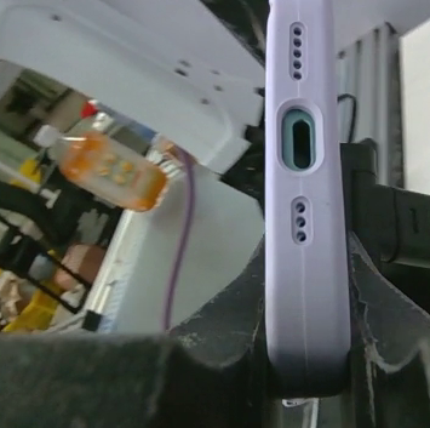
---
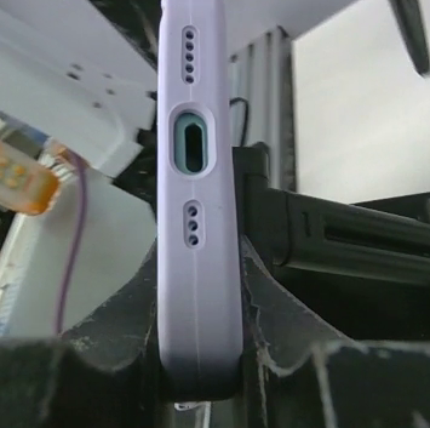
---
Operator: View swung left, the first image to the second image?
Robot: no
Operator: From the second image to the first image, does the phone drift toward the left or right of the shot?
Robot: right
